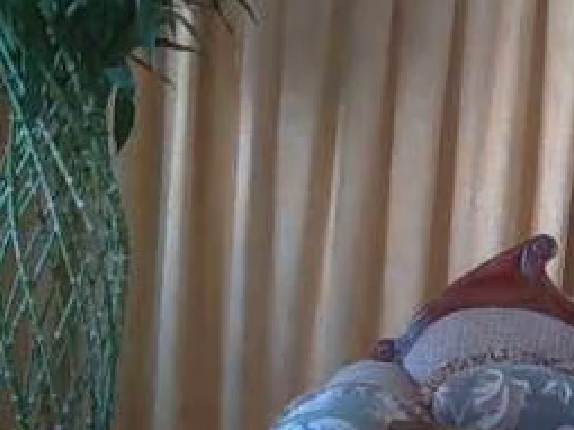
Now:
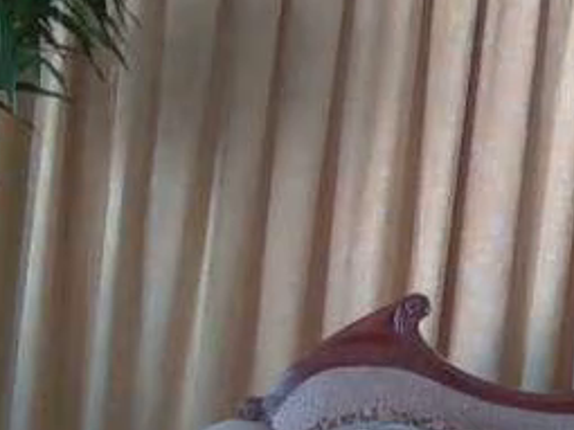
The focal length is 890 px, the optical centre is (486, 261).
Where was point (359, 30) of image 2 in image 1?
out of view
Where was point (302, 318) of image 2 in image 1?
[428, 261]
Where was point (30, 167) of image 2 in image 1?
[167, 121]
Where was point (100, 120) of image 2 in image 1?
[230, 72]
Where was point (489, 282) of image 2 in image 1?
out of view
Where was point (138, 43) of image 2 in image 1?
out of view
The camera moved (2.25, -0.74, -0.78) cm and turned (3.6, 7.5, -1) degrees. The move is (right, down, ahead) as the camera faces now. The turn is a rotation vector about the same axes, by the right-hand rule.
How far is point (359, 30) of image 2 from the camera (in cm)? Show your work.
Same point in image 1: out of view, so can't triangulate
Depth ≈ 242.2 cm
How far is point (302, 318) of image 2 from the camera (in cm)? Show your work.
Same point in image 1: (428, 261)
Lens distortion: small
Without the rotation = (428, 261) rotated by (-3.6, -7.5, 1) degrees = (309, 315)
Disparity in x = 309 − 302 = 7 px, too small to triangulate
Depth ≈ 245.1 cm
